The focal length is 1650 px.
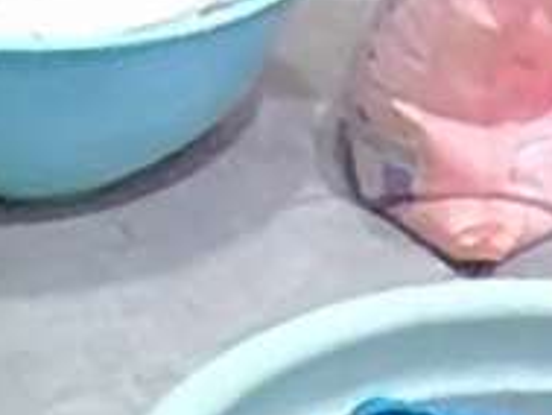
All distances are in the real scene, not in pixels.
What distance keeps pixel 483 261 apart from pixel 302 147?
0.166 metres

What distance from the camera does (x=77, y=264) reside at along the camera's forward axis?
2.845 feet

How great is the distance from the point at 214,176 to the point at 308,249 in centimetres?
9.1

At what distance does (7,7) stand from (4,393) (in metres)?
0.293

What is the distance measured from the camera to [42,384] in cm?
76.6

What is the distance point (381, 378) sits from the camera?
601 millimetres

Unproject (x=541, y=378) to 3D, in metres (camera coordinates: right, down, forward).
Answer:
(0.097, 0.063, 0.615)

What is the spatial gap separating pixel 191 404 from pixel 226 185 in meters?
0.398

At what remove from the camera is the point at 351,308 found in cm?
60.9

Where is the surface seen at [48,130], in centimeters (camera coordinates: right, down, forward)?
(-11.8, -4.0, 84.9)

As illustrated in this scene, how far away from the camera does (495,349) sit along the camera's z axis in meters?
0.612

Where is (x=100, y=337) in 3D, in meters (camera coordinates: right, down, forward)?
(-0.085, 0.063, 0.796)

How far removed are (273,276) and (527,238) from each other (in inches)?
5.34

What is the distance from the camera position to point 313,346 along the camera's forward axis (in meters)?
0.598

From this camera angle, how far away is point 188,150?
921mm

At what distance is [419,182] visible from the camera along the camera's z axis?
0.877m

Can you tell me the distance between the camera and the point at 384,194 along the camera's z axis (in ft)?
2.990
